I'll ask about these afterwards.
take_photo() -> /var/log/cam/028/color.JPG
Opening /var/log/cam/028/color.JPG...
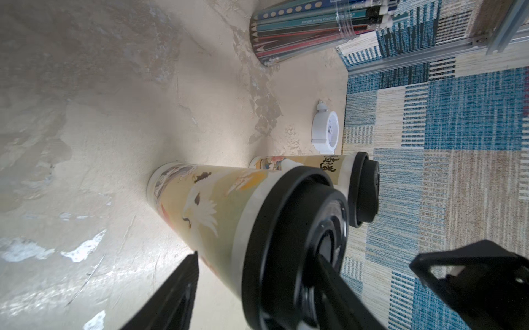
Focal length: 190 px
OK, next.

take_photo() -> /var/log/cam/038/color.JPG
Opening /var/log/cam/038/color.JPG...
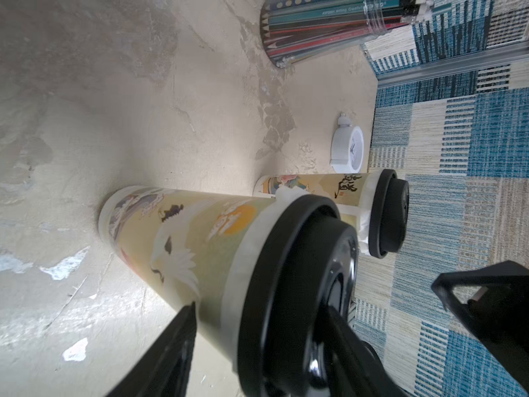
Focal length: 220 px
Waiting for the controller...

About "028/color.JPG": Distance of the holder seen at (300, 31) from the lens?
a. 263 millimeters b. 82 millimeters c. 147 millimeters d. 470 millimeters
a
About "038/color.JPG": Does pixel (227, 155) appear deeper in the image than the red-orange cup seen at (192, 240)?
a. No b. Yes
b
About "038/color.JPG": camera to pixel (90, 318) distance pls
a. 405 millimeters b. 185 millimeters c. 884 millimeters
b
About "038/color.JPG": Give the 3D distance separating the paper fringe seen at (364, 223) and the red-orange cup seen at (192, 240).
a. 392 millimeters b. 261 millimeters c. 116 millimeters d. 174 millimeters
d
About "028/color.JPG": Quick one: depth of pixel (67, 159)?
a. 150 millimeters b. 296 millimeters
a
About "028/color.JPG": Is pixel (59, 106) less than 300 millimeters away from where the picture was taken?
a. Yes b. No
a
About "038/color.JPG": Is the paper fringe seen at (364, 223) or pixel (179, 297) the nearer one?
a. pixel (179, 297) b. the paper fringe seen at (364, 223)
a
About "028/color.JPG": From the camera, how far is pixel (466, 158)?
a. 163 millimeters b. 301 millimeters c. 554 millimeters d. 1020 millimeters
c
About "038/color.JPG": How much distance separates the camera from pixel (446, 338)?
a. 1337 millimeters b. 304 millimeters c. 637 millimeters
c
